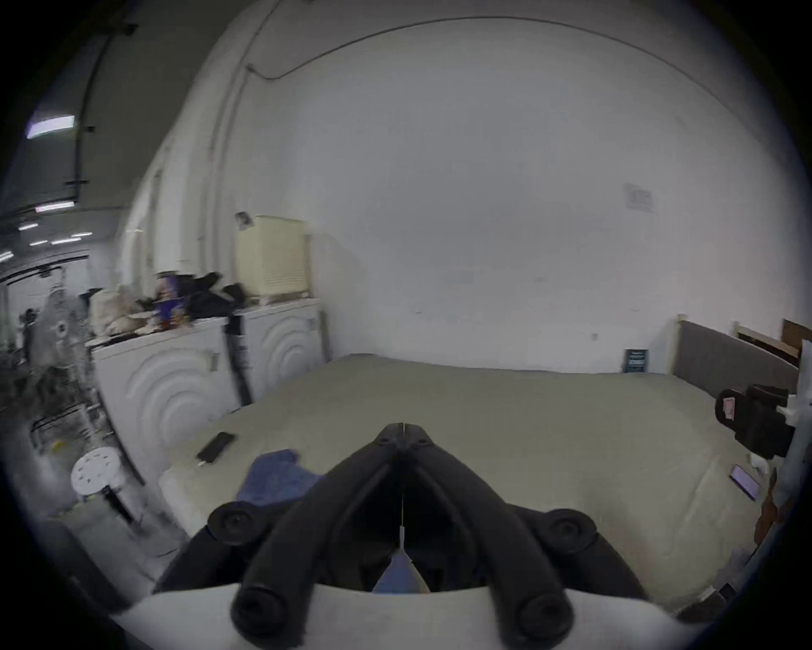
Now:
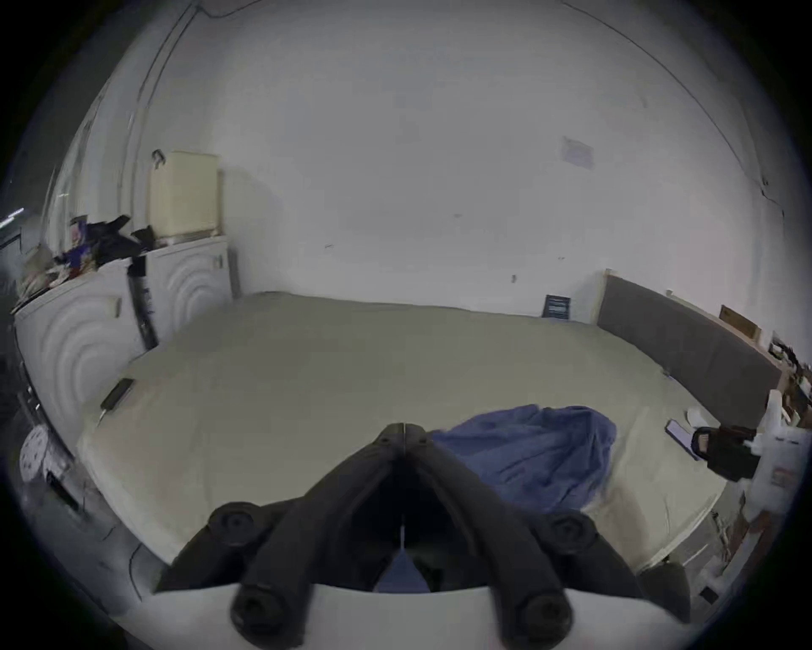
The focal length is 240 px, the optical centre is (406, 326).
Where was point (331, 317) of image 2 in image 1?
[427, 384]
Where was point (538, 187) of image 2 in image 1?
[611, 241]
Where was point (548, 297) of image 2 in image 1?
[627, 351]
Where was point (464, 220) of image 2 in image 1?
[547, 284]
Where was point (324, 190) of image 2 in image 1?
[411, 258]
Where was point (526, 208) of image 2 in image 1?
[602, 265]
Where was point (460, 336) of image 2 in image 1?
[550, 402]
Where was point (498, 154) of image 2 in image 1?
[571, 212]
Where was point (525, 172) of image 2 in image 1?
[597, 227]
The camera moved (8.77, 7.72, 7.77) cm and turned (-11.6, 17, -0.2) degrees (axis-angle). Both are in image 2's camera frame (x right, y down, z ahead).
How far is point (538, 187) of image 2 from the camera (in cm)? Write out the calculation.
Match in image 1: (611, 241)
Lens distortion: too large to triangulate
Depth ~ 98.2 cm
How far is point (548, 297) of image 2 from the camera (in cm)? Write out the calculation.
Match in image 1: (627, 351)
Lens distortion: too large to triangulate
Depth ~ 119.7 cm
